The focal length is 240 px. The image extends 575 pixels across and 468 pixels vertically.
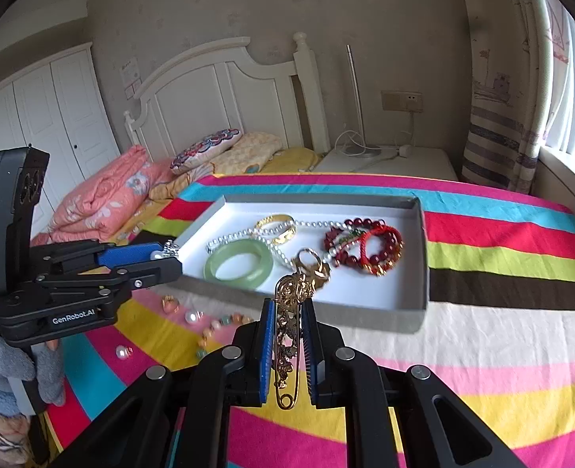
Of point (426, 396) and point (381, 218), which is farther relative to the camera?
point (381, 218)

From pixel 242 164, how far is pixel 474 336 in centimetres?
92.4

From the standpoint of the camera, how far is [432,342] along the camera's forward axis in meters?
0.152

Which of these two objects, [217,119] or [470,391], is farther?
[217,119]

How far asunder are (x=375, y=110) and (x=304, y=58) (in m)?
0.372

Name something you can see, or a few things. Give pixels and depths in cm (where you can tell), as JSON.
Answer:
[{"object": "gold pin brooch", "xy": [290, 322], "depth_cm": 10.6}, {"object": "folded pink quilt", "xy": [103, 199], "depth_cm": 85.1}, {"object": "pearl earring", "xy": [124, 352], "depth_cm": 18.7}, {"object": "gold bangle", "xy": [277, 226]}, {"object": "green jade bangle", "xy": [238, 265]}, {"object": "gold ring", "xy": [313, 268]}]

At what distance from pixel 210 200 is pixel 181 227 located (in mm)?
88

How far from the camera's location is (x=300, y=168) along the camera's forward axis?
0.921m

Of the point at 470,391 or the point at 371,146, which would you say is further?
the point at 371,146

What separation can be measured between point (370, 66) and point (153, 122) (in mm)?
1412

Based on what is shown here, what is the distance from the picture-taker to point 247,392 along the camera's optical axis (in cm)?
5.8

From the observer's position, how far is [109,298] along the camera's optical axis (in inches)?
3.85

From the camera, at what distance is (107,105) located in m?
1.531

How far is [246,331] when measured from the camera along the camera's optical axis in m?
0.088

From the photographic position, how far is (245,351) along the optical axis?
0.243 feet

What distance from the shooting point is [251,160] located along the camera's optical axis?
0.959 m

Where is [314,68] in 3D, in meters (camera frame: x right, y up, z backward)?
(0.115, 0.707, -0.863)

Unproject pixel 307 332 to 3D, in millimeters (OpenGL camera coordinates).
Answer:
(8, -37, -88)
